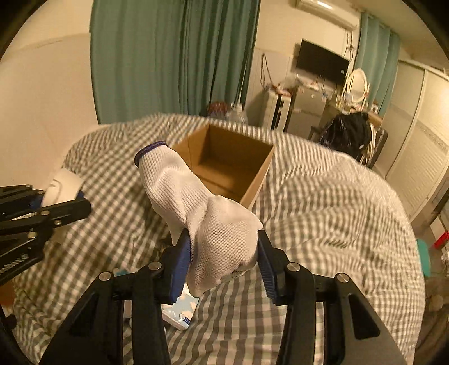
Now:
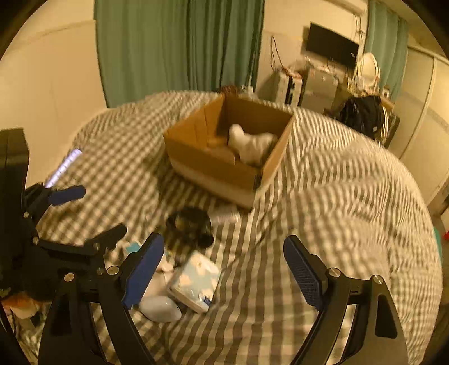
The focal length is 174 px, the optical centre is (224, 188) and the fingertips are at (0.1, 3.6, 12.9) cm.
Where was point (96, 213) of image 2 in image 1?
[88, 240]
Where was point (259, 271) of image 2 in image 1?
[231, 297]
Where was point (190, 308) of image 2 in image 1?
[173, 326]
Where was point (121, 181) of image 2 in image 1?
[110, 209]
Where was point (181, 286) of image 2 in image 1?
[164, 308]
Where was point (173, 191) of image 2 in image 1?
[158, 220]
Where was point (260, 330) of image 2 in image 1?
[227, 345]
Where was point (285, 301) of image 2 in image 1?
[249, 324]
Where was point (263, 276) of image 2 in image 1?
[234, 301]
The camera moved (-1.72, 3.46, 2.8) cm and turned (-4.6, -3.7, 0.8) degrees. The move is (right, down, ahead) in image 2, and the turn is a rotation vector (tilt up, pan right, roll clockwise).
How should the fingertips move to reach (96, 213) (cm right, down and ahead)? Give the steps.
In image 1: (88, 240)
Lens distortion: too large to triangulate
Estimated depth ≈ 21.4 cm
Right of the camera ≈ -19.9 cm
Down from the camera ≈ 3.9 cm
From the fingertips = (right, down, depth) - fingertips = (-19.9, 3.9, 21.4) - (0.1, 3.6, 12.9) = (-20.0, 0.3, 8.5) cm
If I closed now, would that point be between the fingertips? no
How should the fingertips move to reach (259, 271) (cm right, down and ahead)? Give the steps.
In image 1: (231, 297)
Lens distortion: too large to triangulate
Estimated depth ≈ 18.7 cm
Right of the camera ≈ 4.2 cm
Down from the camera ≈ 9.9 cm
From the fingertips = (right, down, depth) - fingertips = (4.2, 9.9, 18.7) - (0.1, 3.6, 12.9) = (4.1, 6.3, 5.8) cm
If I closed now, would that point be between the fingertips? no
